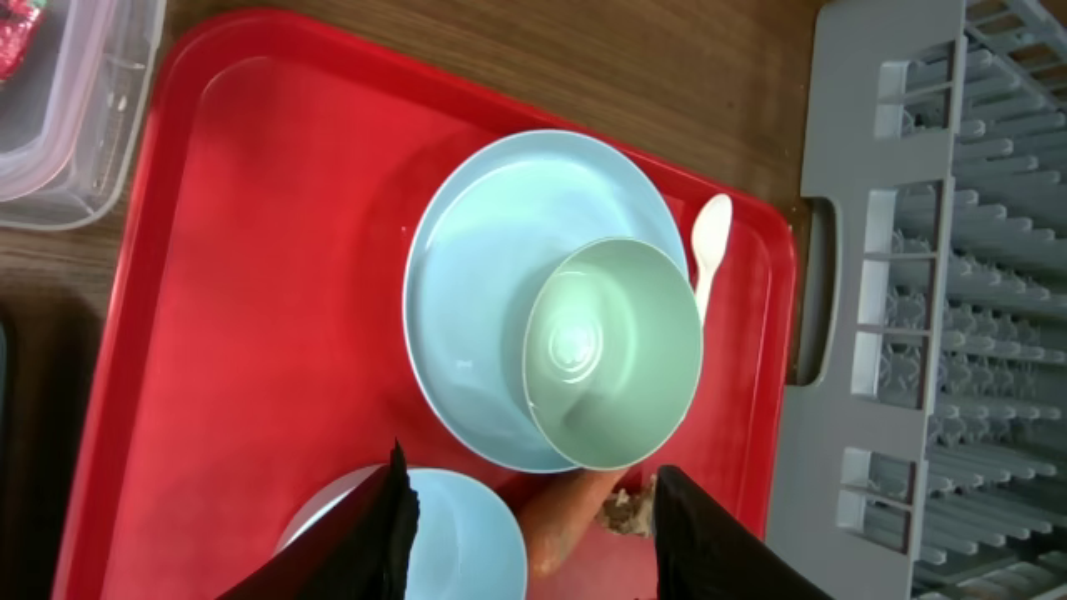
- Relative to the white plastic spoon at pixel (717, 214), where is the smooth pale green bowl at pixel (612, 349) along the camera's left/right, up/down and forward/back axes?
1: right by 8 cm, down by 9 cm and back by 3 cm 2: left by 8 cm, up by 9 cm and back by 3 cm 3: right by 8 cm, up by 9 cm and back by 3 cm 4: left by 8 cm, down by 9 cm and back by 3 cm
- 4
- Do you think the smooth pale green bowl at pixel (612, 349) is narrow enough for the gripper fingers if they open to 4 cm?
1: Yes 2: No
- 2
